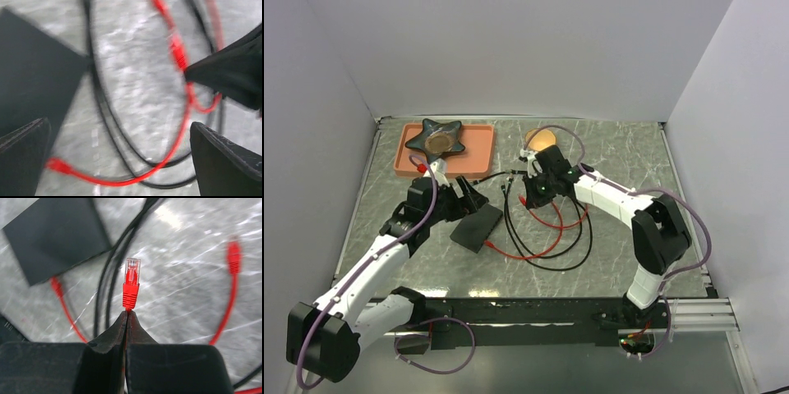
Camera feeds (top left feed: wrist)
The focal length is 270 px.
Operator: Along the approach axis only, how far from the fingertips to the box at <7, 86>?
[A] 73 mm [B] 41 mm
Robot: [A]
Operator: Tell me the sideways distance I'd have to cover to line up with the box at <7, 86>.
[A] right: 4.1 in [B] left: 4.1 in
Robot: [B]
